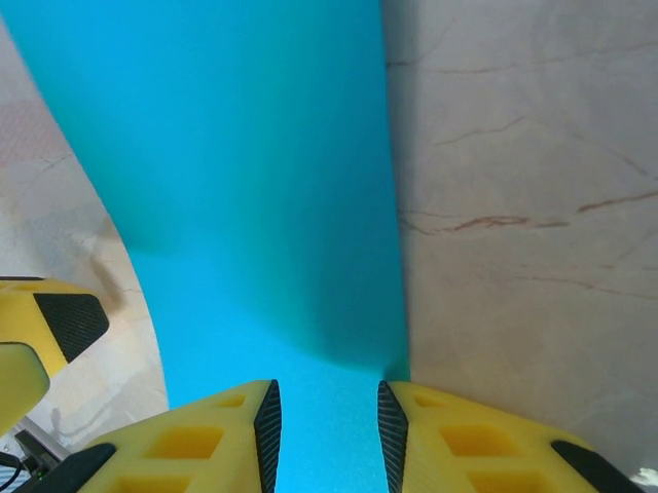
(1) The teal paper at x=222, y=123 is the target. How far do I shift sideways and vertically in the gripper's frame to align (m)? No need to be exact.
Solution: Go 0.02 metres left and 0.06 metres up.
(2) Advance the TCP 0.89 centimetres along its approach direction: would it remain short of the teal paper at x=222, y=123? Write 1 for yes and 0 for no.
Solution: 1
